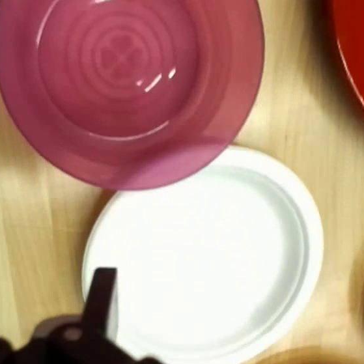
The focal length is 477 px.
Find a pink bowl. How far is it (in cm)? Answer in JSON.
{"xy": [130, 92], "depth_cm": 25.2}
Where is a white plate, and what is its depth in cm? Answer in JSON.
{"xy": [201, 260], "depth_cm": 29.9}
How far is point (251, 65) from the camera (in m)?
0.229
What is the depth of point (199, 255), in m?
0.297
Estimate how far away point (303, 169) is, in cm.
29.6
